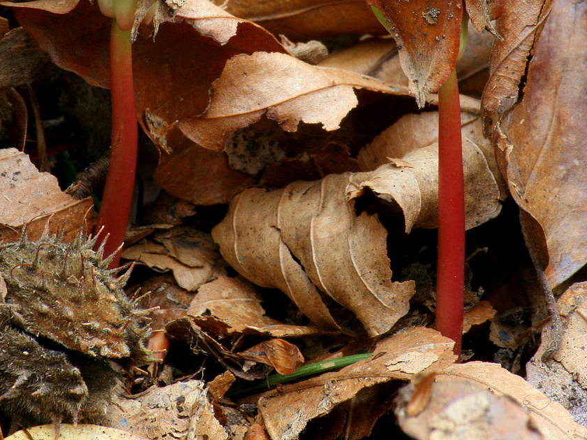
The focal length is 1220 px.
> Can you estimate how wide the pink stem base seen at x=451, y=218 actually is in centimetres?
Just about 0.2 centimetres.
